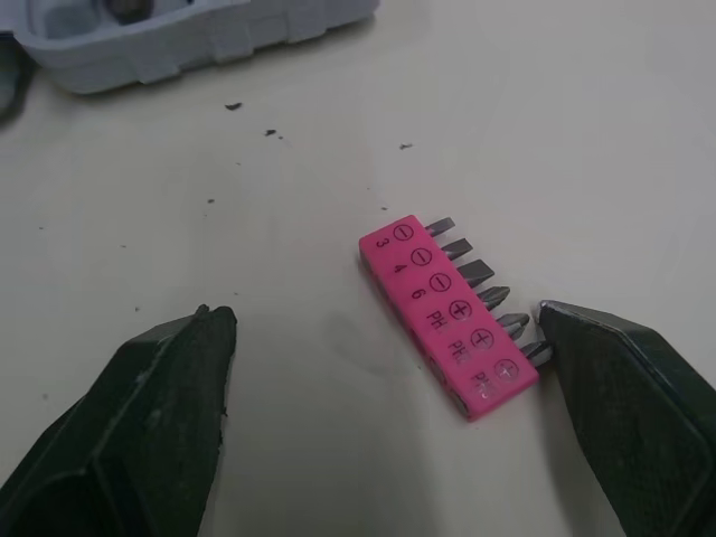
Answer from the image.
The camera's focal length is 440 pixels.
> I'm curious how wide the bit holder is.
1.7 centimetres
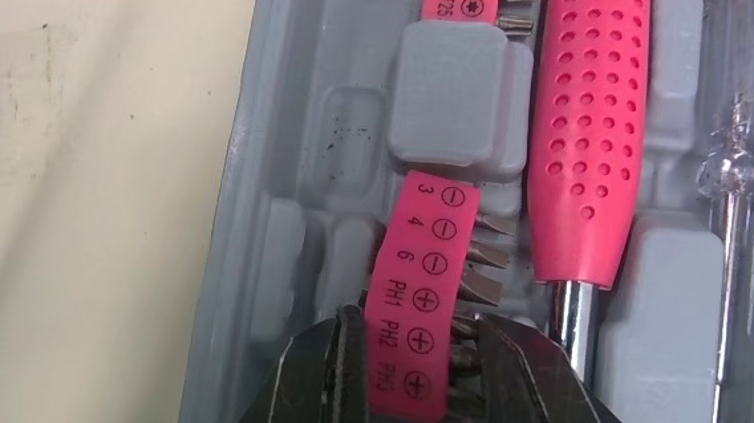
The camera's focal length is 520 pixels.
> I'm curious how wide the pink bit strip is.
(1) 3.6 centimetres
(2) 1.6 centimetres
(2)
